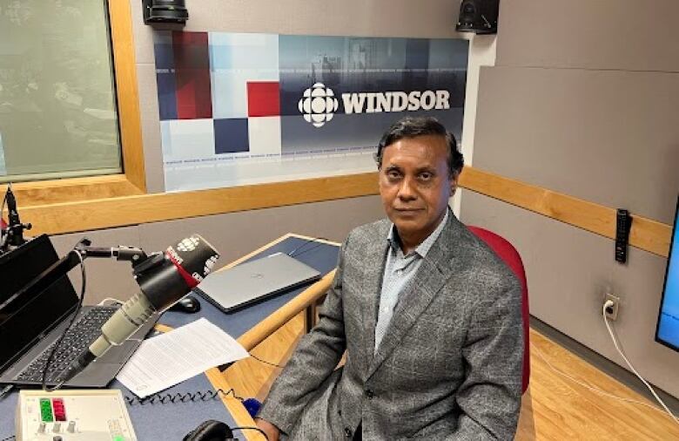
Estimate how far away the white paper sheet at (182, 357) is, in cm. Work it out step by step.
Edges: (117, 379), (230, 335)
True span across the view: about 32.4 cm
Apparent span = sqrt((230 - 117)^2 + (379 - 335)^2) = 121 px
Focal length: about 550 px
Distance from the camera = focal length * true span / apparent span = 550 * 32.4 / 121 = 147.3 cm
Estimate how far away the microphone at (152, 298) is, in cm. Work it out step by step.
Edges: (57, 379), (216, 262)
True span across the view: about 35.7 cm
Apparent span = sqrt((216 - 57)^2 + (379 - 262)^2) = 197 px
Distance from the camera = focal length * true span / apparent span = 550 * 35.7 / 197 = 99.7 cm
